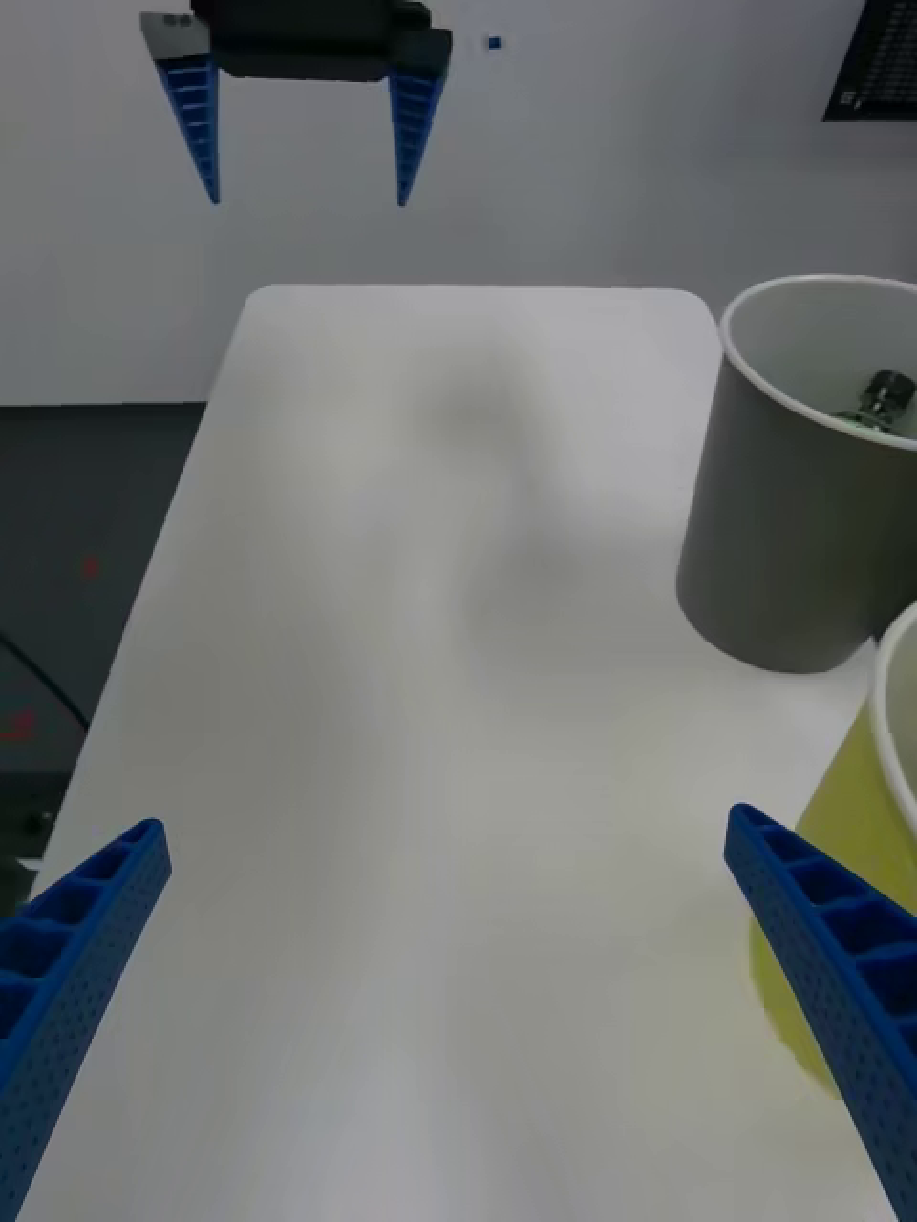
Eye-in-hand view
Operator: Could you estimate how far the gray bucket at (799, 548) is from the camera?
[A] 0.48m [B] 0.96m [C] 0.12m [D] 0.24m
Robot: A
